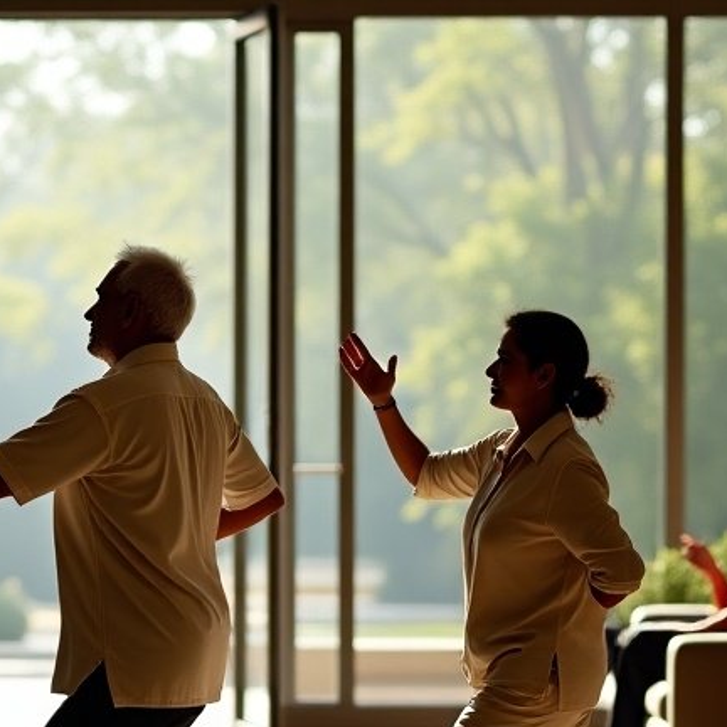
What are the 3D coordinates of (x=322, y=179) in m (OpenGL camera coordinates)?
(-0.17, 0.76, -9.64)

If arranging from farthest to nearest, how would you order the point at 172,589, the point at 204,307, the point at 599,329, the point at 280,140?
the point at 204,307, the point at 599,329, the point at 280,140, the point at 172,589

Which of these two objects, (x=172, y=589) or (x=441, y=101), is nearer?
(x=172, y=589)

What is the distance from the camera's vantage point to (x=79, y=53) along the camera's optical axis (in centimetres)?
2031

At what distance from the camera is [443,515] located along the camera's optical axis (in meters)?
15.6

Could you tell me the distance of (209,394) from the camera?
4.46 meters

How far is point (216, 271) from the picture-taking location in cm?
2004

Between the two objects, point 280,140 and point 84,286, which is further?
point 84,286

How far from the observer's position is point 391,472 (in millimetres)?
15795

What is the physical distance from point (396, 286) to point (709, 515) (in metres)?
4.21

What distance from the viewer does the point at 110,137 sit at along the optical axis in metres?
20.2

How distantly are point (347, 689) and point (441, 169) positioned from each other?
7582 mm

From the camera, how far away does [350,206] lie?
9.32m

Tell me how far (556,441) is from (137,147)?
52.3 ft

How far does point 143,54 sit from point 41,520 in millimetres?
4074

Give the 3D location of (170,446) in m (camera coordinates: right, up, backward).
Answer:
(-0.36, -0.16, -4.34)

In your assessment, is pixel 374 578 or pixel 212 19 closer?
pixel 212 19

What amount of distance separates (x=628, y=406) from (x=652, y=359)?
0.43 m

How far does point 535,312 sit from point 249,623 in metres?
4.74

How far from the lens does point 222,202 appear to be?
64.1ft

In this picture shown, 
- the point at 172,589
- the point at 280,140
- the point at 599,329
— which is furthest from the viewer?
the point at 599,329

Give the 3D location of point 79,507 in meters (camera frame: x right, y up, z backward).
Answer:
(-0.53, -0.27, -4.37)

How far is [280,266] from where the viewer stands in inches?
359
